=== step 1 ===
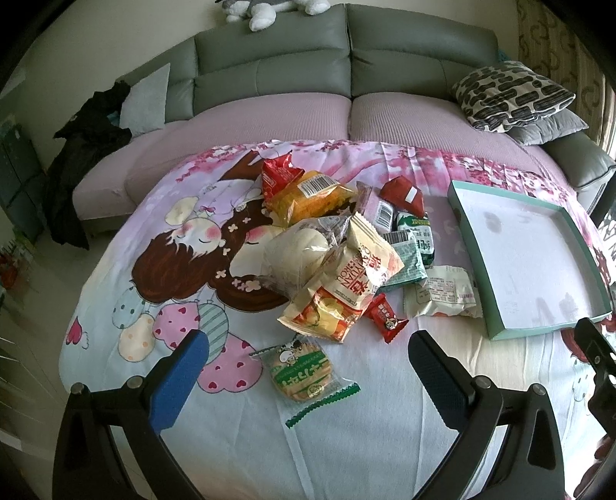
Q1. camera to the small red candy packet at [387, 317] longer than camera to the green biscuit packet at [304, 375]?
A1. yes

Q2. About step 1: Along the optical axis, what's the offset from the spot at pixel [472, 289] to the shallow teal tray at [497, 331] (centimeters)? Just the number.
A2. -3.2

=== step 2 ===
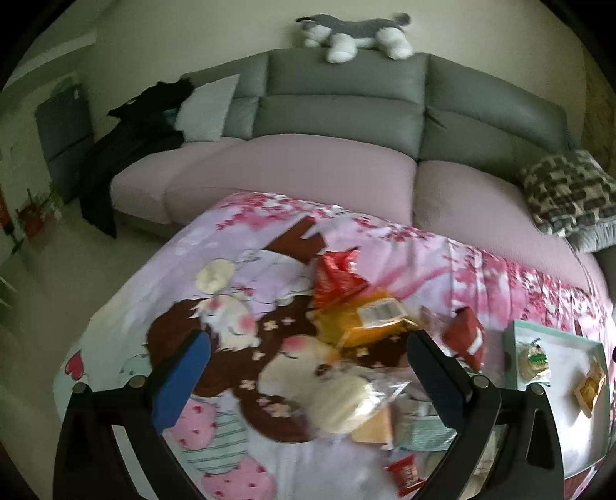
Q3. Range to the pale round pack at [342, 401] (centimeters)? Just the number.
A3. 16.3

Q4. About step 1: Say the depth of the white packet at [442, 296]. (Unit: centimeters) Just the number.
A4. 19.6

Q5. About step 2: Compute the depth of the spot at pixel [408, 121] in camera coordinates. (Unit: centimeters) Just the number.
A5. 74.8

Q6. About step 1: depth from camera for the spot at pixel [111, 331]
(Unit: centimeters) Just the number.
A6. 21.4

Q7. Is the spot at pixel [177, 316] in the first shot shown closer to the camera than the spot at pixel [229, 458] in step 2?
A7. no

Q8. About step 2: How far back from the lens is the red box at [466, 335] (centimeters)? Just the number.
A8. 19.6

